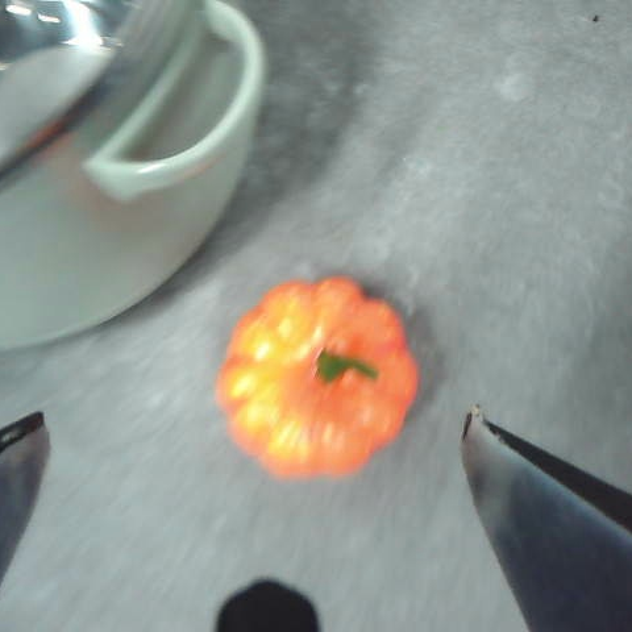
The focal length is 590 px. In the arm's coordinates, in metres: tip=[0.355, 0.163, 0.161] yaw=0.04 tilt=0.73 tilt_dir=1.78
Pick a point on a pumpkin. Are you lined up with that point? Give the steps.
Pumpkin: pixel (316, 375)
Spot straight below the gripper: (293, 471)
Offset right in the image ≈ 0.010 m
Offset up in the image ≈ 0.035 m
Image right, in the arm's axes = (cos(yaw), sin(yaw)) = (cos(0.04), sin(0.04)) = (0.999, 0.040)
Image up, in the arm's axes = (-sin(yaw), cos(yaw)) = (-0.040, 0.999)
Move = offset right * image right + offset up * image up = 0.010 * (0.999, 0.040) + 0.035 * (-0.040, 0.999) = (0.009, 0.035) m
Goal = tip + move = (0.355, 0.163) + (0.009, 0.035) = (0.364, 0.198) m
Length of the move = sqrt(0.009^2 + 0.035^2) = 0.036 m
Lined up (within 0.02 m)? 0.036 >= 0.02, so no
